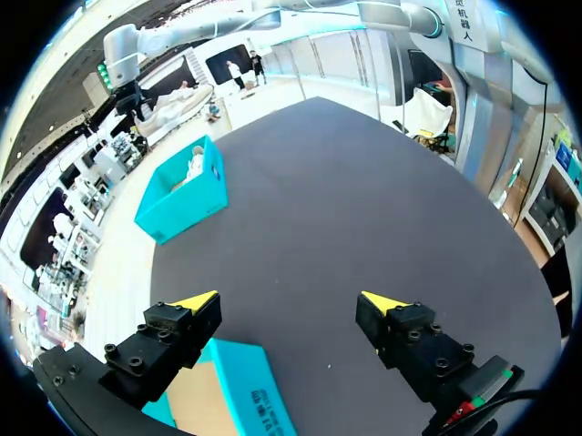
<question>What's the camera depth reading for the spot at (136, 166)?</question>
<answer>about 500.3cm</answer>
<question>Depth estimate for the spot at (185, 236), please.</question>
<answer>about 54.3cm</answer>
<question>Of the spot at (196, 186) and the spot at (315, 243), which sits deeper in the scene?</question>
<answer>the spot at (196, 186)</answer>
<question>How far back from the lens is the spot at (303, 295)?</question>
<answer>about 33.4cm</answer>
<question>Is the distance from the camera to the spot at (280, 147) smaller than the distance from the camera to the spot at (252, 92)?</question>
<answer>yes</answer>
